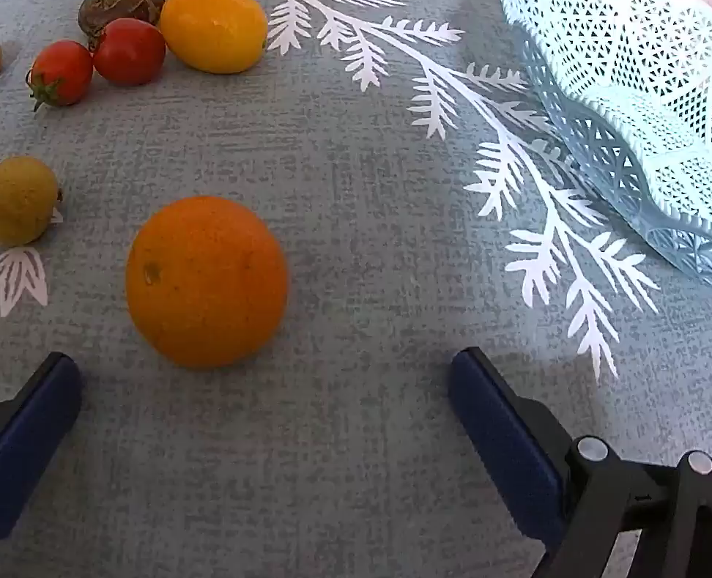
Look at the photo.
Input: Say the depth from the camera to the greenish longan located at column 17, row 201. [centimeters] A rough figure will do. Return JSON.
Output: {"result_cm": 10}
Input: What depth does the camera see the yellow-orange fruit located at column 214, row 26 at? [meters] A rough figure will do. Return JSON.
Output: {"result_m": 0.14}
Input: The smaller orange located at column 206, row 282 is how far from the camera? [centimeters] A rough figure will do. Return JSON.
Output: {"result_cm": 9}
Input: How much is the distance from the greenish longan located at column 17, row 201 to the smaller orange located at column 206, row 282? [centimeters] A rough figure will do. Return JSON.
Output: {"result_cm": 7}
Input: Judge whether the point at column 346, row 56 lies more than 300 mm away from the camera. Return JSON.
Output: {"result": false}
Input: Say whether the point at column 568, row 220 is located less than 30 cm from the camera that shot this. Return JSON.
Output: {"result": true}
